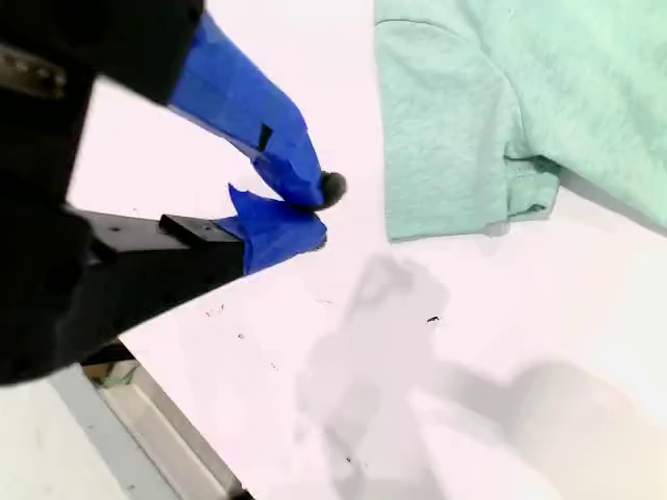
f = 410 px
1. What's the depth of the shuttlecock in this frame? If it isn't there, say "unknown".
unknown
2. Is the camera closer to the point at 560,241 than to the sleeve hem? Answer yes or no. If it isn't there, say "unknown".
yes
